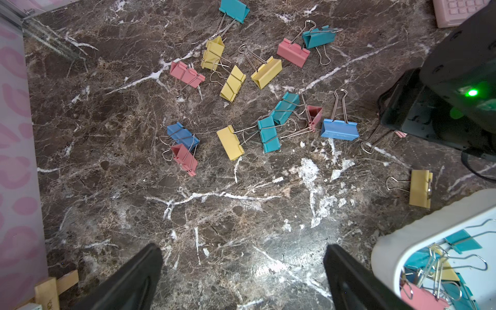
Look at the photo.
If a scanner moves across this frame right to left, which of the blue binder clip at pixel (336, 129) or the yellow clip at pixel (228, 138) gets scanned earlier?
The blue binder clip
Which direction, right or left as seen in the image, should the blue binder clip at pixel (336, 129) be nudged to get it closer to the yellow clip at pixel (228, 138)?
Left
